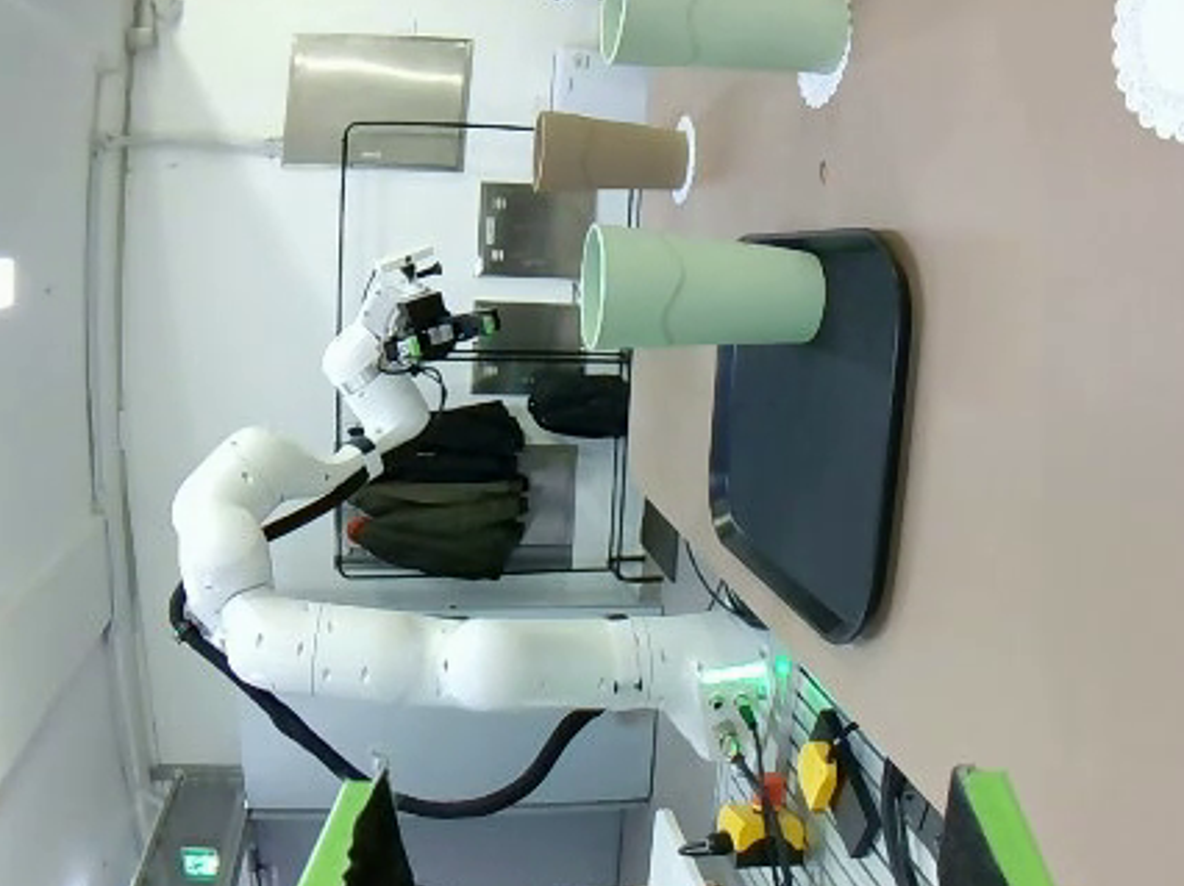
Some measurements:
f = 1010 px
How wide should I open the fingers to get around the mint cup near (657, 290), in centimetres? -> 6.9 cm
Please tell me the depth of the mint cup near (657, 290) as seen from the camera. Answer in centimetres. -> 63.4 cm
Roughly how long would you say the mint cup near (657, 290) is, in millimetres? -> 171 mm
